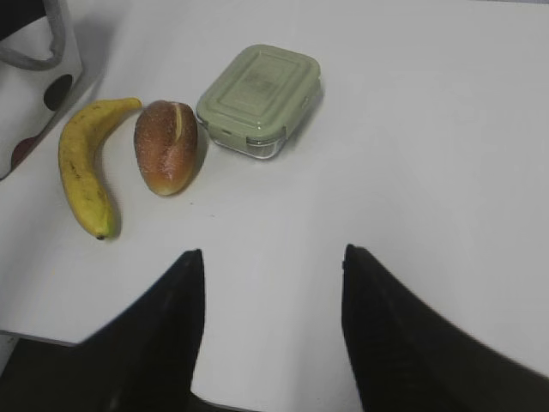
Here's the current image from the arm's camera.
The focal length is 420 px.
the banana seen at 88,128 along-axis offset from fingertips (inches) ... 14
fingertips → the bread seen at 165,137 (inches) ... 13
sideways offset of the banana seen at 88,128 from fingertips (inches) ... left: 8
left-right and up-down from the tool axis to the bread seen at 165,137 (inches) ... left: 4, then down: 2
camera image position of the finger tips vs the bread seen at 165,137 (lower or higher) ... lower
